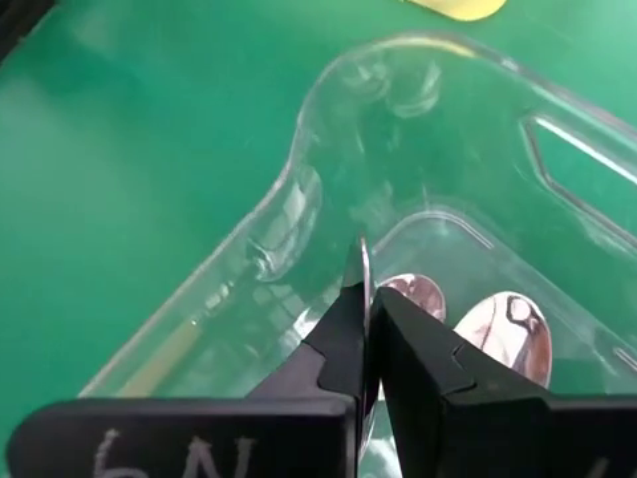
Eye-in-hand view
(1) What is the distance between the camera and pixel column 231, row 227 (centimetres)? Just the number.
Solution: 23.7
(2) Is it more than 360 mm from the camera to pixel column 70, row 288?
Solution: No
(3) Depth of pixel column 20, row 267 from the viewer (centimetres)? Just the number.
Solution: 28.1
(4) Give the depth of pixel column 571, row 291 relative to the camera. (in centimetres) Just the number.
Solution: 17.5
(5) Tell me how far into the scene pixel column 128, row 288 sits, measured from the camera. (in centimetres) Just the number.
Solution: 24.9
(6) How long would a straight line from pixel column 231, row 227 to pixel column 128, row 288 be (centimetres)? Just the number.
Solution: 7.1
